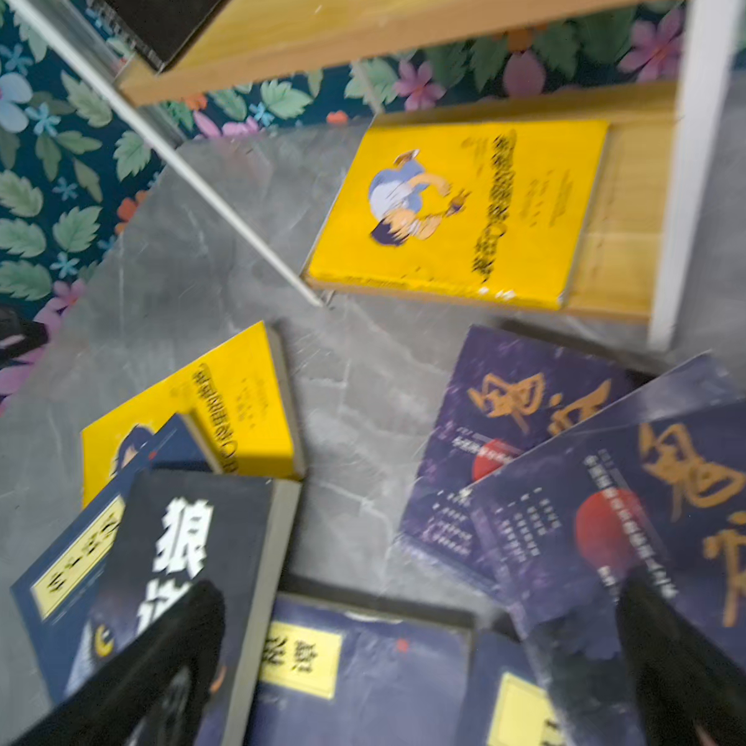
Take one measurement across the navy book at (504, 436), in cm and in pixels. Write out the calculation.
Actual size ~ 14.6 cm
Endpoints: (434, 560), (557, 345)
Size in the image = sqrt((557 - 434)**2 + (560 - 345)**2) = 248 px
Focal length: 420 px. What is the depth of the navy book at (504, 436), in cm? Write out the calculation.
Distance = focal length * actual size / size in the image = 420 * 14.6 / 248 = 24.7 cm
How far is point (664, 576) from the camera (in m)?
0.197
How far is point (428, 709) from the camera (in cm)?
22.6
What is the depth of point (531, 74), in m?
0.429
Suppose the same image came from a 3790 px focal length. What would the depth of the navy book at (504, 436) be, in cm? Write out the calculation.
Distance = focal length * actual size / size in the image = 3790 * 14.6 / 248 = 223.1 cm
